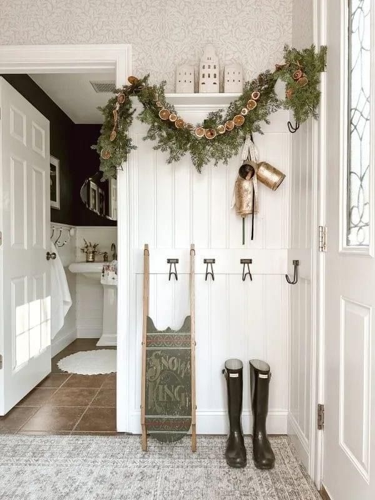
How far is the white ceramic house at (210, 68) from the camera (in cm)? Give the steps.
Edges: (209, 44), (209, 93)
Actual span ≈ 25.3 cm
Span in the image = 93 - 44 = 49 px
Focal length ≈ 360 px
Depth = focal length * actual span / span in the image = 360 * 25.3 / 49 = 185.9 cm
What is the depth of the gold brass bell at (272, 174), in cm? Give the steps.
Edges: (256, 164), (282, 182)
Actual span ≈ 16.7 cm
Span in the image = sqrt((282 - 256)^2 + (182 - 164)^2) = 32 px
Depth = focal length * actual span / span in the image = 360 * 16.7 / 32 = 187.9 cm
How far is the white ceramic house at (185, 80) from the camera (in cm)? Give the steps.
Edges: (185, 64), (185, 93)
Actual span ≈ 15.5 cm
Span in the image = 93 - 64 = 29 px
Depth = focal length * actual span / span in the image = 360 * 15.5 / 29 = 192.4 cm
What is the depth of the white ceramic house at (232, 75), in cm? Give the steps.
Edges: (234, 61), (233, 93)
Actual span ≈ 16.9 cm
Span in the image = sqrt((234 - 233)^2 + (93 - 61)^2) = 32 px
Depth = focal length * actual span / span in the image = 360 * 16.9 / 32 = 190.1 cm
